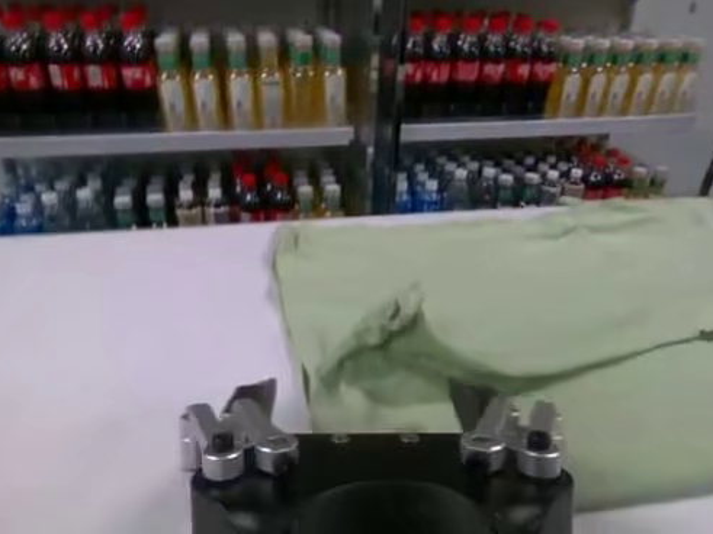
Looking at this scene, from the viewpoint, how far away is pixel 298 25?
131.0cm

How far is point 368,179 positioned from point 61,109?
683 millimetres

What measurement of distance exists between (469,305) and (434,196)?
0.96 meters

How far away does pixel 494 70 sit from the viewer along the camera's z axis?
119.7 centimetres

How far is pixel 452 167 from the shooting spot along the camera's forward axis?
4.393 feet

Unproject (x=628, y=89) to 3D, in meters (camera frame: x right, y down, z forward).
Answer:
(0.723, -0.474, 1.309)

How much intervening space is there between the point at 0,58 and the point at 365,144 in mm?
763

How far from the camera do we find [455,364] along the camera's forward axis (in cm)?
27.7

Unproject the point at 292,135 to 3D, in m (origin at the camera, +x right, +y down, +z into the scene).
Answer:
(-0.149, -0.303, 1.106)

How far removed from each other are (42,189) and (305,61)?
717mm

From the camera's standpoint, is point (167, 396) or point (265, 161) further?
point (265, 161)

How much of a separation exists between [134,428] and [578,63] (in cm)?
135.2

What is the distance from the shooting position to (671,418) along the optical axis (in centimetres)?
27.0

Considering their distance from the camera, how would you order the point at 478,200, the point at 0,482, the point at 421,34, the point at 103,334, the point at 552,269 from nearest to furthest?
1. the point at 0,482
2. the point at 103,334
3. the point at 552,269
4. the point at 421,34
5. the point at 478,200

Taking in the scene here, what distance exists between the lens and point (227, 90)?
1.07 metres

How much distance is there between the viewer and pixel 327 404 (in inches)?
9.60

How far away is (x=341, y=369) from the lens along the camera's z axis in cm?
26.0

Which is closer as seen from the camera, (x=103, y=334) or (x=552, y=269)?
(x=103, y=334)

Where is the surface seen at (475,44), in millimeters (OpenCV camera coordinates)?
(285, -534, 1167)

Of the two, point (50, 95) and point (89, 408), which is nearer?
point (89, 408)

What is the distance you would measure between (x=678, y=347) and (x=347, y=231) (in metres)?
0.27

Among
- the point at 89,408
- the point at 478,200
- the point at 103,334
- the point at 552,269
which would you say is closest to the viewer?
the point at 89,408

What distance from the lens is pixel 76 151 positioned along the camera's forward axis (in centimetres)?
100.5
